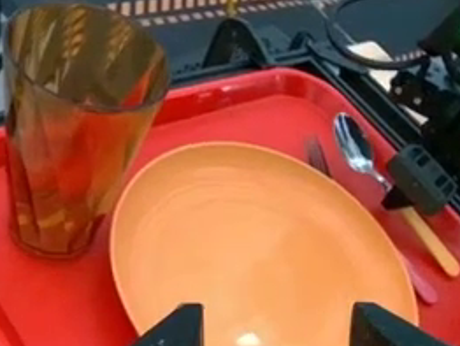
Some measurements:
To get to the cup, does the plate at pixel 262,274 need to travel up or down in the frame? up
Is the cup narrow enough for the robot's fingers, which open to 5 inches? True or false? true
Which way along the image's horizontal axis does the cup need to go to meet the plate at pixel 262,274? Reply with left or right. right
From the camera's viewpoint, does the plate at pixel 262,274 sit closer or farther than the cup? farther
